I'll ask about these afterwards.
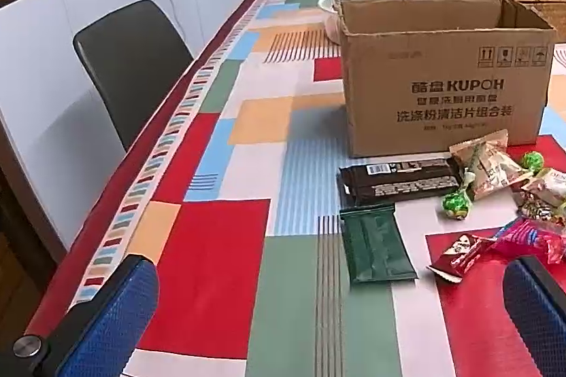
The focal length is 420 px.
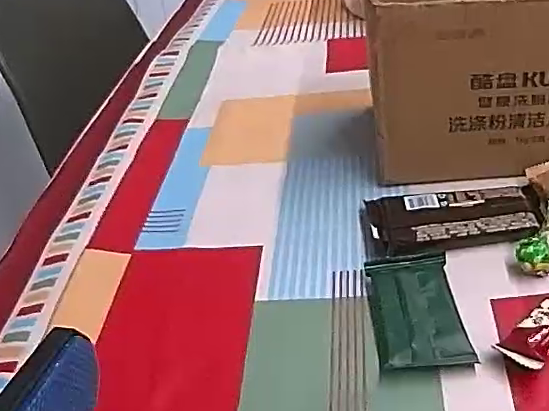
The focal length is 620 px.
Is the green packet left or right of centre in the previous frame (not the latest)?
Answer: Right.
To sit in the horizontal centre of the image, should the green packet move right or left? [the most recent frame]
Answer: Left.
